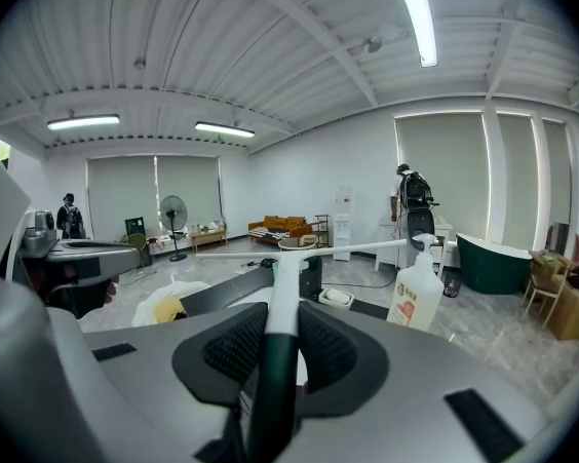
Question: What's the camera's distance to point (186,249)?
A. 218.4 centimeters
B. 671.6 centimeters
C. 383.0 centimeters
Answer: C.

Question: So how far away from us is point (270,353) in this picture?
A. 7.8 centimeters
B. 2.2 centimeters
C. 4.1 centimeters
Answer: A.

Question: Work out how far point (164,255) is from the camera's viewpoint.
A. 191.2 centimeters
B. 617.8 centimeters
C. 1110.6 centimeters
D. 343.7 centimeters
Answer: D.

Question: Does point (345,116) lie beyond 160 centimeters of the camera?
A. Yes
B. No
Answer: A.

